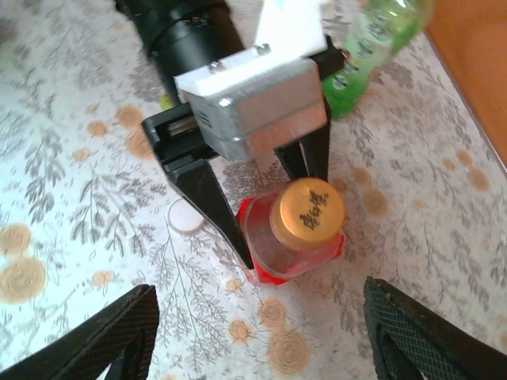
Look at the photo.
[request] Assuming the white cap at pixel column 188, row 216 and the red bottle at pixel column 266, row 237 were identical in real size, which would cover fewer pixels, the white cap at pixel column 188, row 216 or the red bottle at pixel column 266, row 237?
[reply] the white cap
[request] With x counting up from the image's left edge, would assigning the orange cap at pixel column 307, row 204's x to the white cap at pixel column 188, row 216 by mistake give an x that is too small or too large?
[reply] too large
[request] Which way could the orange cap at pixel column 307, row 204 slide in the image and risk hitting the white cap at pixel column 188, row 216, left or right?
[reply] left
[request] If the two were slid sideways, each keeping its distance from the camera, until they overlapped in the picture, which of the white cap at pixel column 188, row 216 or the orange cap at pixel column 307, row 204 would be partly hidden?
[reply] the white cap
